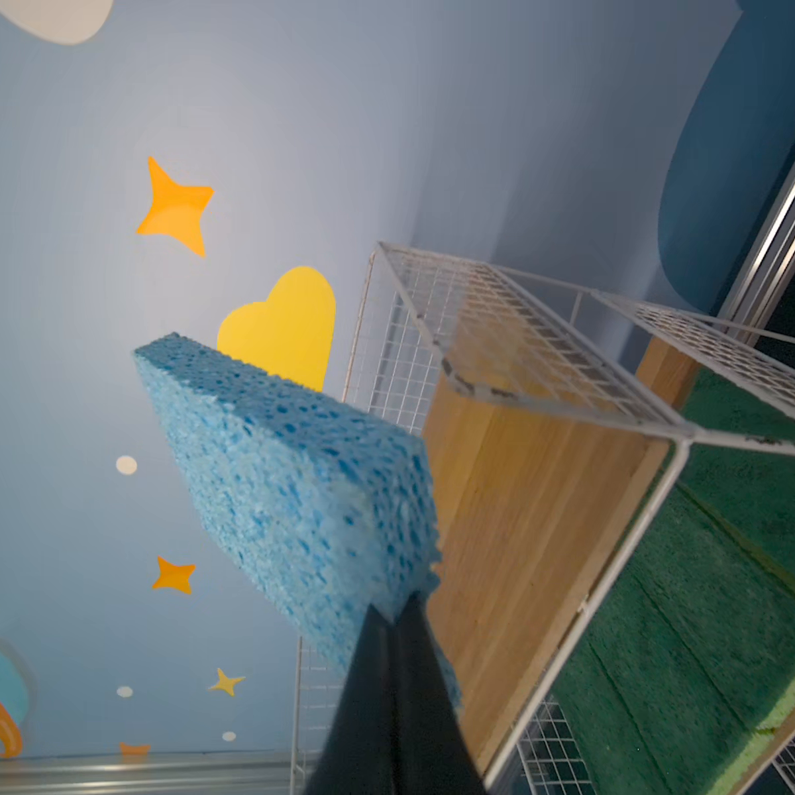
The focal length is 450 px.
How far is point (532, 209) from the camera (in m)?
0.423
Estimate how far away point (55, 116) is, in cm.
34.2
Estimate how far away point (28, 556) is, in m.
0.491
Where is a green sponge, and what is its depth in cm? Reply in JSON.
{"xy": [762, 633], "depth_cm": 23.1}
